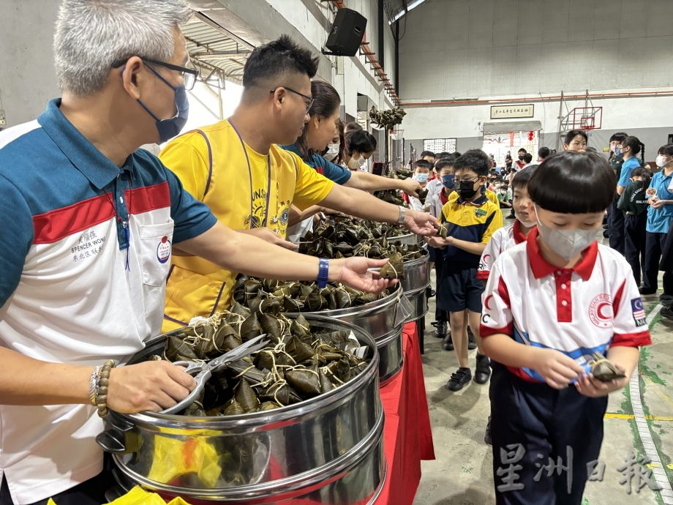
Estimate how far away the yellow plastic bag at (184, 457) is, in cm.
73.4
